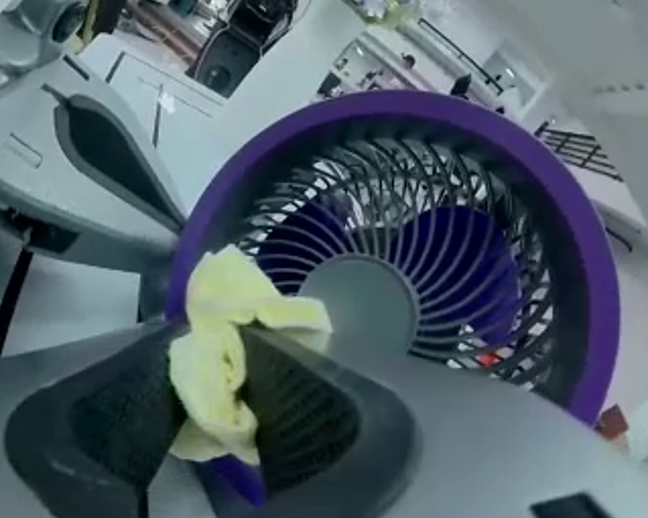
1. the spot at <409, 236> vs the crumpled yellow cloth at <218, 358>, which is further away
the spot at <409, 236>
2. Tell me if the spot at <72, 250> is farther away than the spot at <31, 358>.
yep
3. Less than 6 cm from the camera: is that where the spot at <102, 133> is?
nope
4. Which one's further back, the spot at <106, 76> or the spot at <13, 334>?
the spot at <106, 76>
5. Tell me the distance from the viewpoint to the spot at <435, 151>. A rough figure will do.
about 11 cm
6. How far is the spot at <435, 151> to the crumpled yellow cloth at <218, 358>? A rough figure will do.
about 10 cm
7. Find the distance between the spot at <72, 250> and the spot at <31, 358>. A rough figure will do.
about 4 cm
